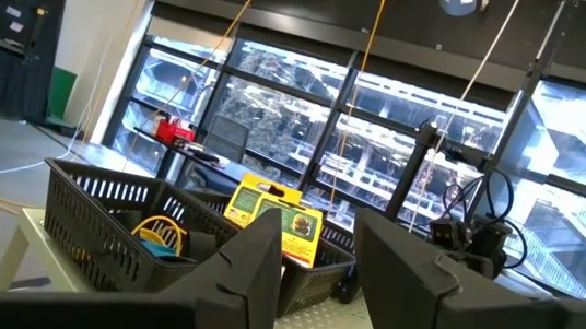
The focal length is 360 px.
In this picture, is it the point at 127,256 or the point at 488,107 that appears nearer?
the point at 127,256

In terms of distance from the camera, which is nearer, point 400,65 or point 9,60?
point 9,60

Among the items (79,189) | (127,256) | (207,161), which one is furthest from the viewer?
(207,161)

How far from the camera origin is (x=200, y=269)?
0.068 metres

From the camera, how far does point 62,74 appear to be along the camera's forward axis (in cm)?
438.9

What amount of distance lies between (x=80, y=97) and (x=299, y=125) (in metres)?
2.909

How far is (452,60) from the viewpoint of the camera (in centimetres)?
307.7

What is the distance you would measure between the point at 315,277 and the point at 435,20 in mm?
3430

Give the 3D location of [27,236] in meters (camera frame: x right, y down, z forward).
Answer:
(-0.207, 0.056, 0.268)

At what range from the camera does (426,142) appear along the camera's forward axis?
126.0 cm

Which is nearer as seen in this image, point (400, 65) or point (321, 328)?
point (321, 328)

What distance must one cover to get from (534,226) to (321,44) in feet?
8.536

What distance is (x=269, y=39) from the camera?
13.331 ft

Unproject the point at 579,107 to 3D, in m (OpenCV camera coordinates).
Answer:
(2.287, -0.454, 2.851)

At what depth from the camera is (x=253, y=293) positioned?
0.061 metres

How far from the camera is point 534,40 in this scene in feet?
9.409

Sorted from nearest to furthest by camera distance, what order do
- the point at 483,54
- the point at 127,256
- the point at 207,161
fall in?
the point at 127,256 < the point at 207,161 < the point at 483,54

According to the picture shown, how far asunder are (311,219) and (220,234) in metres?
0.118

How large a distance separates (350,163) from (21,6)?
10.173 feet

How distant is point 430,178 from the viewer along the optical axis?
10.032ft

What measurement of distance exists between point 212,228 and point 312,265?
0.344 ft

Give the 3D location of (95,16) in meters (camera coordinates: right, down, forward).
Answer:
(-2.445, -1.828, 4.276)

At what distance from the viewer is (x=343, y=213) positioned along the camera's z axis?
3.525 m
